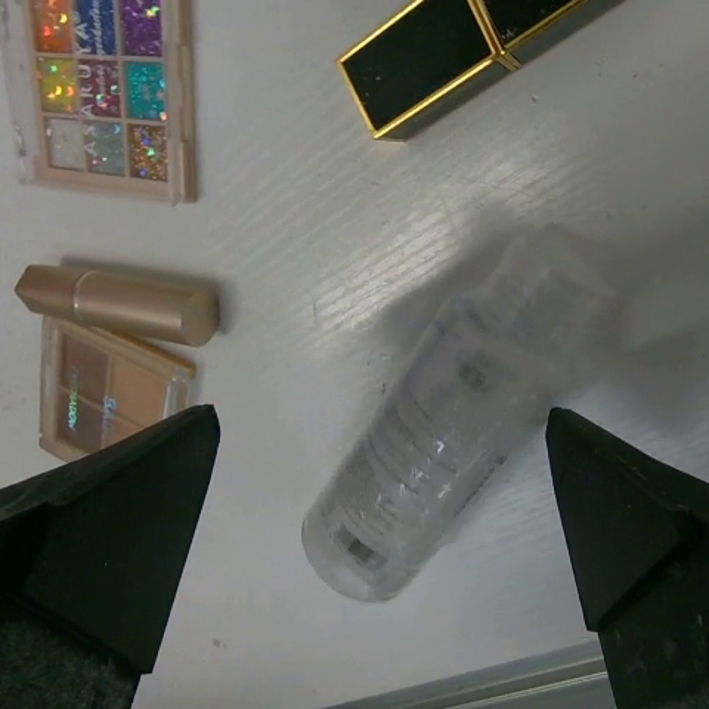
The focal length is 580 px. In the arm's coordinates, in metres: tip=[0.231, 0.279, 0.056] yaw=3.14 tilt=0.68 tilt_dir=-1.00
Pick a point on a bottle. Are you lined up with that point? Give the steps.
Bottle: pixel (511, 340)
Spot straight below the gripper: (436, 373)
Gap right in the picture ≈ 0.024 m
Gap up in the picture ≈ 0.015 m
Picture right, in the arm's axes = (cos(yaw), sin(yaw)) = (cos(3.14), sin(3.14)) = (-1.000, 0.002)
Picture up, in the arm's axes = (-sin(yaw), cos(yaw)) = (-0.002, -1.000)
Move = gap right × picture right + gap up × picture up = 0.024 × (-1.000, 0.002) + 0.015 × (-0.002, -1.000) = (-0.024, -0.015) m
Target = tip + move = (0.231, 0.279) + (-0.024, -0.015) = (0.207, 0.264) m
Distance to move = √((-0.024)² + (-0.015)²) = 0.028 m
Lined up (within 0.02 m)? 0.028 ≥ 0.02, so no
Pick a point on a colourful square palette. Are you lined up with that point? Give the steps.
Colourful square palette: pixel (108, 124)
Spot straight below the gripper: (436, 373)
Gap right in the picture ≈ -0.123 m
Gap up in the picture ≈ 0.077 m
Picture right, in the arm's axes = (cos(yaw), sin(yaw)) = (cos(3.14), sin(3.14)) = (-1.000, 0.002)
Picture up, in the arm's axes = (-sin(yaw), cos(yaw)) = (-0.002, -1.000)
Move = gap right × picture right + gap up × picture up = -0.123 × (-1.000, 0.002) + 0.077 × (-0.002, -1.000) = (0.123, -0.077) m
Target = tip + move = (0.231, 0.279) + (0.123, -0.077) = (0.354, 0.202) m
Distance to move = √(0.123² + (-0.077)²) = 0.145 m
Lined up (within 0.02 m)? 0.145 ≥ 0.02, so no
